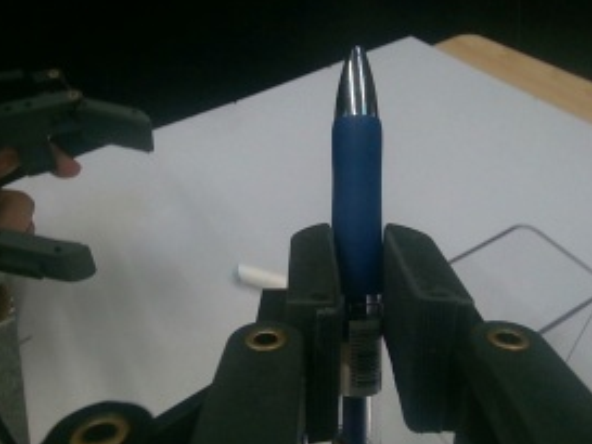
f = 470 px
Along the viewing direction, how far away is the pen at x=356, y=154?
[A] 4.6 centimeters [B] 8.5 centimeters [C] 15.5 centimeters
[B] 8.5 centimeters
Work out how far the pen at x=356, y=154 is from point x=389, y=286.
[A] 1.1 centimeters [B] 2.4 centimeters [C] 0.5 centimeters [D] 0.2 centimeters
[B] 2.4 centimeters
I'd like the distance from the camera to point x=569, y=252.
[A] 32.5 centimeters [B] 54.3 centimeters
[A] 32.5 centimeters
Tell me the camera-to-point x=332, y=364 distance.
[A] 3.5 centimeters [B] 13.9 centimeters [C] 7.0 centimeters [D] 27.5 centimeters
[C] 7.0 centimeters
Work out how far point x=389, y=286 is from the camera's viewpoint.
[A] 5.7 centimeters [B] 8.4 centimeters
[B] 8.4 centimeters
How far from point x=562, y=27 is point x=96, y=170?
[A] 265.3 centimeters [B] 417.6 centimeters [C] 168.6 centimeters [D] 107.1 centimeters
[C] 168.6 centimeters
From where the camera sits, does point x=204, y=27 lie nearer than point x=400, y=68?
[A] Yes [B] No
[B] No
